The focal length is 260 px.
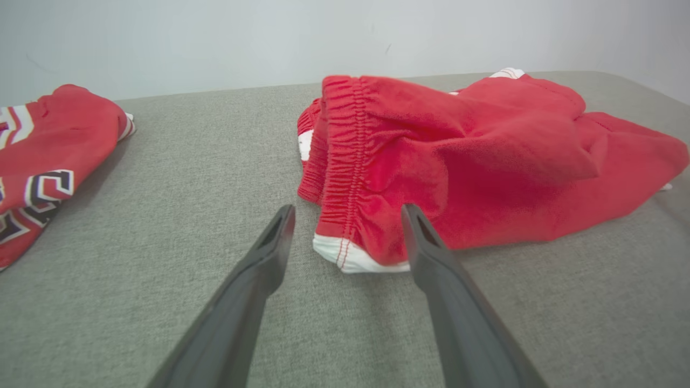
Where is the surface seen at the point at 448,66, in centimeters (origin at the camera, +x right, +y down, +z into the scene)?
(22.0, -30.3, 56.3)

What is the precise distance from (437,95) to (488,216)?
0.238ft

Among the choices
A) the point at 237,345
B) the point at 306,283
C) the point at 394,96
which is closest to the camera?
the point at 237,345

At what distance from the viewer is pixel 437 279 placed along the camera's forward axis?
75 millimetres

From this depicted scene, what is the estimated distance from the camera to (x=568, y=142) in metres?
0.13

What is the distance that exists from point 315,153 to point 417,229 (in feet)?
0.27

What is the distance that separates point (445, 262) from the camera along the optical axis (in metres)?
0.08

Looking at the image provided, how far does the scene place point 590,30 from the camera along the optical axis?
570mm

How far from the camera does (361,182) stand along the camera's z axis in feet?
0.39

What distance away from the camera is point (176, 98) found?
0.31 meters

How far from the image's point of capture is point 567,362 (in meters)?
0.13

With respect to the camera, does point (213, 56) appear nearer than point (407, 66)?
Yes

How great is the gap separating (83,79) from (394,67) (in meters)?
0.57

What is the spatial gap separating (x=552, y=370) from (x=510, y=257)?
6.1 cm

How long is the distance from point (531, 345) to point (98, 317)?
0.734ft

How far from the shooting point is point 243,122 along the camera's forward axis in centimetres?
25.7

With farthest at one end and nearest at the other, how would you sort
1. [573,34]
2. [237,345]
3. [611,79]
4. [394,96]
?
[573,34]
[611,79]
[394,96]
[237,345]

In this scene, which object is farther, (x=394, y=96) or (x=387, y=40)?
(x=387, y=40)

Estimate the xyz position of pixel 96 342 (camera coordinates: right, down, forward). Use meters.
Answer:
(-0.123, 0.067, 0.120)

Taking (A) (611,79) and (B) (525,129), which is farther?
(A) (611,79)

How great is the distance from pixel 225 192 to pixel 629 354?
0.26m

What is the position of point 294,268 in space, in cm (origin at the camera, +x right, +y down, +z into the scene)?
(-3.0, 3.6, 14.8)

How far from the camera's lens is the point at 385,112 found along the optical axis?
11.1cm
